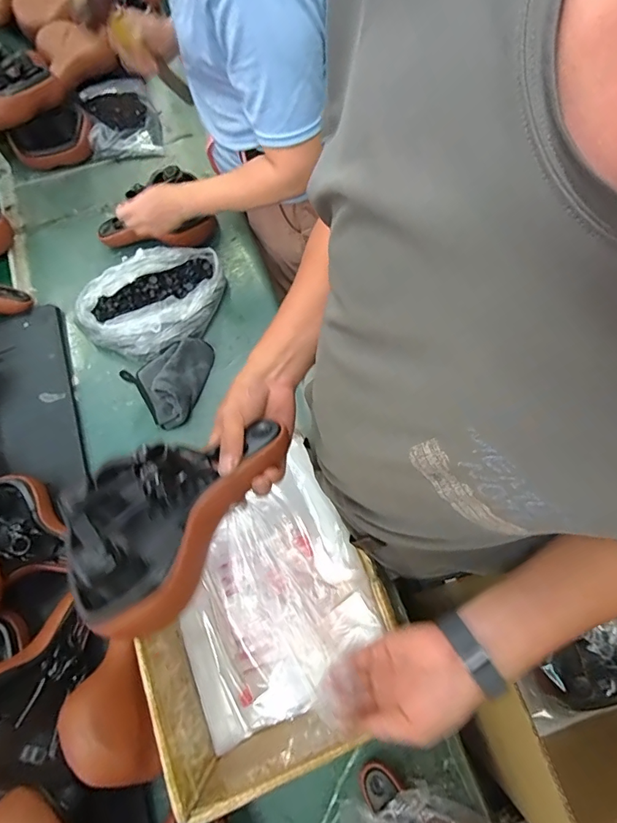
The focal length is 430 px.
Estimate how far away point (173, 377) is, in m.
0.825
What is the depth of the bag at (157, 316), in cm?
90.6
